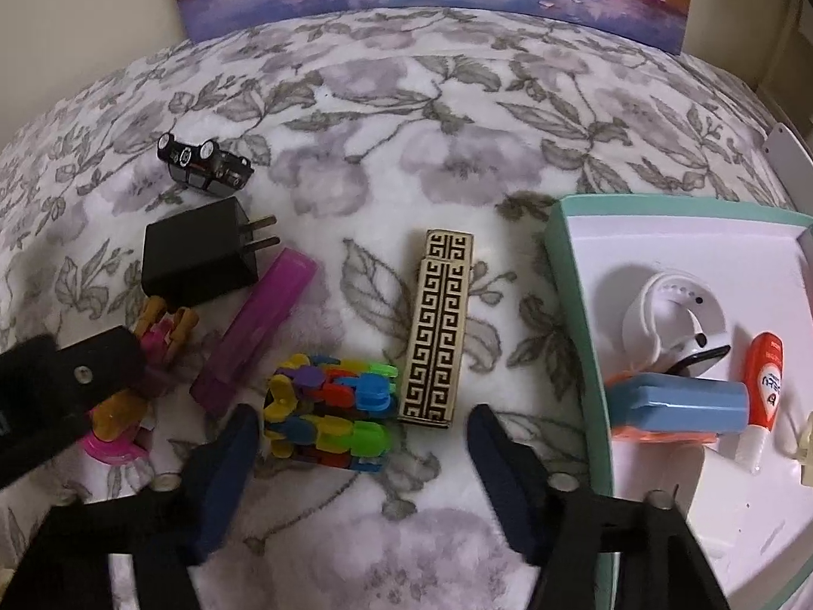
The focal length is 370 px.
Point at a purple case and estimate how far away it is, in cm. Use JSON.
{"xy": [247, 339], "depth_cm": 15.1}
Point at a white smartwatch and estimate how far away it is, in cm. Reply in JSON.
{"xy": [671, 358], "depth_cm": 10.0}
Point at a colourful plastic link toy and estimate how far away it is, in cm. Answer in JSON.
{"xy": [326, 410], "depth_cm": 11.5}
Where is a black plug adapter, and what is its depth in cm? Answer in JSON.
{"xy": [197, 253], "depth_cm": 15.0}
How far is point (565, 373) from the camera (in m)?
0.133
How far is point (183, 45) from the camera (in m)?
0.327
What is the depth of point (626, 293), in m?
0.138
